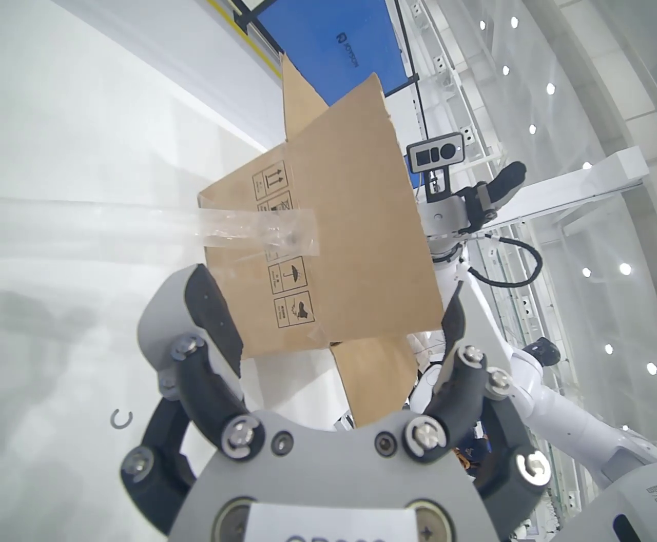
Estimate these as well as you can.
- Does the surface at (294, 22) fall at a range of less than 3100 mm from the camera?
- yes
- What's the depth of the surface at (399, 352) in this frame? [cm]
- 42.1 cm
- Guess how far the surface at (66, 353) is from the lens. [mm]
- 190 mm
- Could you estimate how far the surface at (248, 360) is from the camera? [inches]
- 13.8 in
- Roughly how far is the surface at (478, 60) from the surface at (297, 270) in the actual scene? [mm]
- 8045 mm
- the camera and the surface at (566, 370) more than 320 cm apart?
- yes
